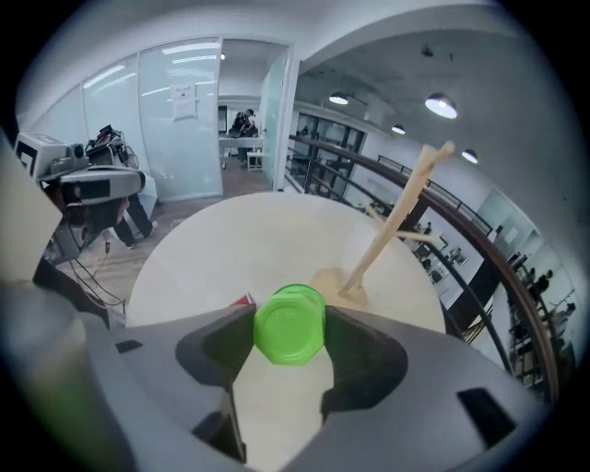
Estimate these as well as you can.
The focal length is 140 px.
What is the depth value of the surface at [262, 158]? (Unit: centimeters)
Its depth is about 282.3 cm.
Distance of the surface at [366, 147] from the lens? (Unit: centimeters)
The surface at [366, 147] sits about 508.3 cm away.
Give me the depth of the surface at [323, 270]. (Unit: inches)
Somewhere near 14.9 in.
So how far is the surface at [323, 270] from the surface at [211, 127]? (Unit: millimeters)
2125 mm or so.
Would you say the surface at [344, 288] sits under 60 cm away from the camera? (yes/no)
Yes.
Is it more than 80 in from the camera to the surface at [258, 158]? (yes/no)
Yes.
